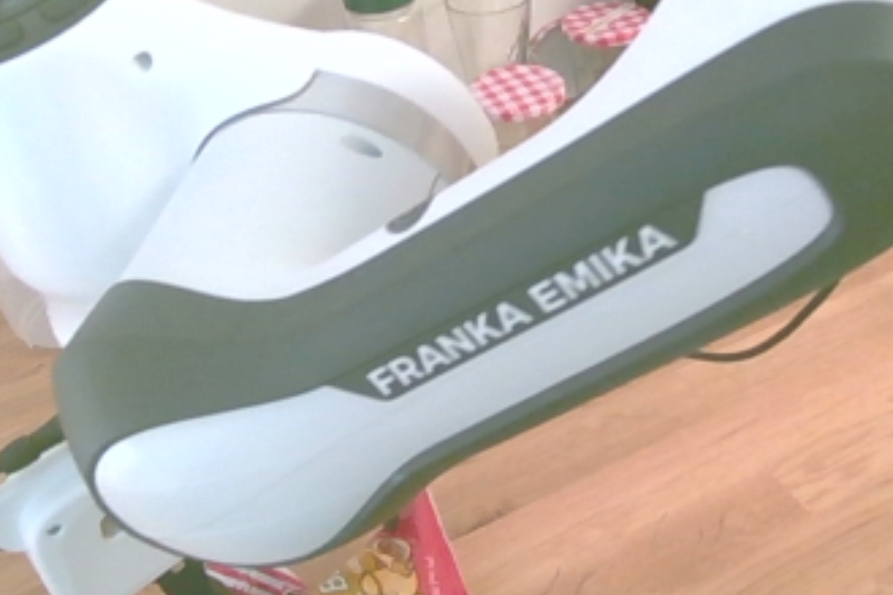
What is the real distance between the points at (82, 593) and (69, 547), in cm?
2.9
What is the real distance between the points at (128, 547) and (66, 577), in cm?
2.5
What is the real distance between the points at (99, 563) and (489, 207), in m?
0.31
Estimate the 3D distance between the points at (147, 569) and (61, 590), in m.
0.04
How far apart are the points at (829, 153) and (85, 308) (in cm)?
27.4
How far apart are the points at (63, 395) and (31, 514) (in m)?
0.16
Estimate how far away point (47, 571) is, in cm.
42.8
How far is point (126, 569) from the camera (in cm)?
45.6
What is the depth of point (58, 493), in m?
0.42
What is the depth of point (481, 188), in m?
0.24
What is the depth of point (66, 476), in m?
0.42
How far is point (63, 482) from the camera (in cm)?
41.9
